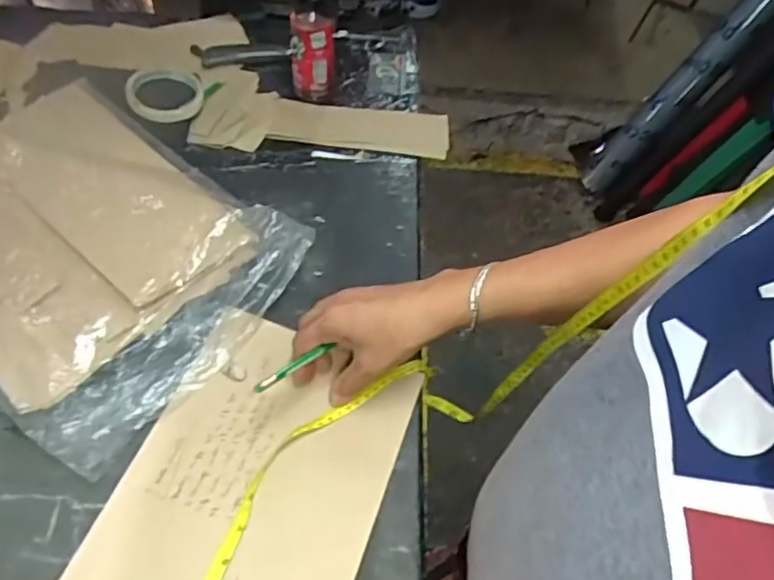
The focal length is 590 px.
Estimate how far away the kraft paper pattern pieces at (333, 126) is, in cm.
78.5
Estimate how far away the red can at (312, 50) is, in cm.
76.0
